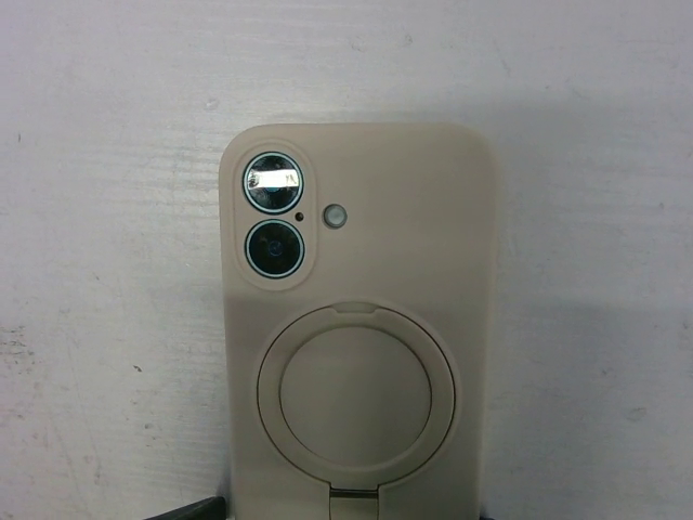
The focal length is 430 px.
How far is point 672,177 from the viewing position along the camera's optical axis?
0.091 metres

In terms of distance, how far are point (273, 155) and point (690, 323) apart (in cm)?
9.9

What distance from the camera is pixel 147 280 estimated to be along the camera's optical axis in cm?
10.2

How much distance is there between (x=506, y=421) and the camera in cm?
9.9

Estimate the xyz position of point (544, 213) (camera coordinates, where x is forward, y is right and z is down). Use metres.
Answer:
(0.093, 0.044, -0.010)

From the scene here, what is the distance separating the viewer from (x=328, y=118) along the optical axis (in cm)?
9.4

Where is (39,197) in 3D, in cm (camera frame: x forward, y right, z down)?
(10.0, -7.2, -1.4)

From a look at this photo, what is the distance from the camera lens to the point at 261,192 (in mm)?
84

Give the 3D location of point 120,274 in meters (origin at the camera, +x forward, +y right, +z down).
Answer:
(0.102, -0.054, 0.004)

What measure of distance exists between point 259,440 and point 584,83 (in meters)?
0.101

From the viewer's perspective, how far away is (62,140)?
9.7 centimetres

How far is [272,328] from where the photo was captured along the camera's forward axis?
0.085 metres

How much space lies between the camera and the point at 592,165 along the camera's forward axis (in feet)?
0.300

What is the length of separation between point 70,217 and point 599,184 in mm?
121

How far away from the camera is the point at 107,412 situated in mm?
107

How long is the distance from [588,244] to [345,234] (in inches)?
2.15

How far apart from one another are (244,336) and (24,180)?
66mm

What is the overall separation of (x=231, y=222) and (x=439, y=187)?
42mm
